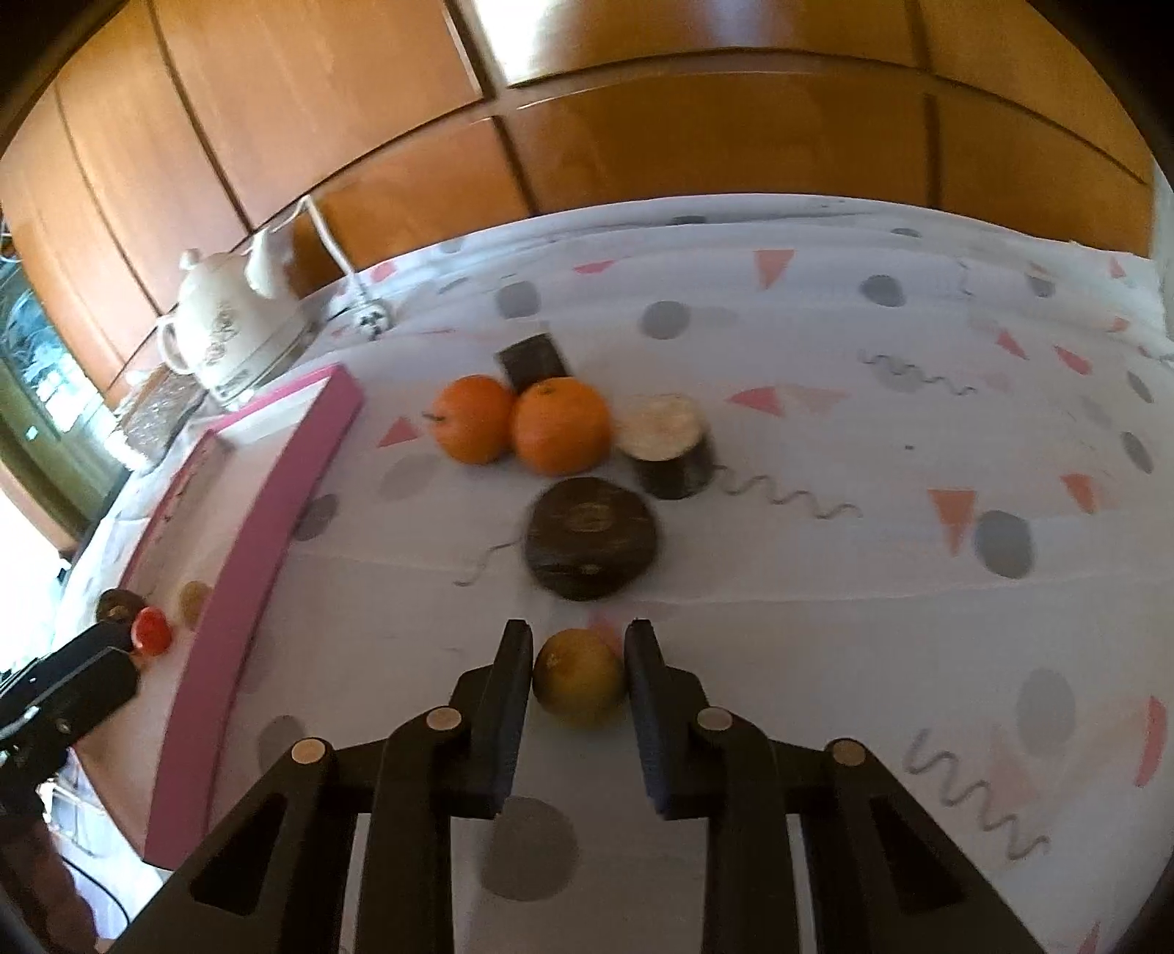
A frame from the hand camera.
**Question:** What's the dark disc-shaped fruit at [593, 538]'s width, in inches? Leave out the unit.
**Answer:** 1.7

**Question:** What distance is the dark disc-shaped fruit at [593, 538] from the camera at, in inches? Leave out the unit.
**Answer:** 5.2

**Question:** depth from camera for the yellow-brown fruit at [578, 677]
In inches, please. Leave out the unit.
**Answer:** 3.9

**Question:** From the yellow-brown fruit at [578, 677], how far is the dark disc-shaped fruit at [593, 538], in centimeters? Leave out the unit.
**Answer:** 4.6

